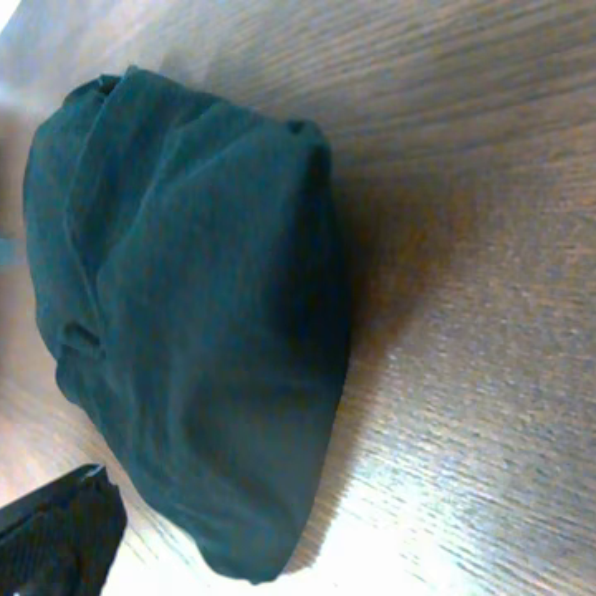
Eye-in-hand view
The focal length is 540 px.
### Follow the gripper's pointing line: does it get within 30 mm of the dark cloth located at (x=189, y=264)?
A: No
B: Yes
A

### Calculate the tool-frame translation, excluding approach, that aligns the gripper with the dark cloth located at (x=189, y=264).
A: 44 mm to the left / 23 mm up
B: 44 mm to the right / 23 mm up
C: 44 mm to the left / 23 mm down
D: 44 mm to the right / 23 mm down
A

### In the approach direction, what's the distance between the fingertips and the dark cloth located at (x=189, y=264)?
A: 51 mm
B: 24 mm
A

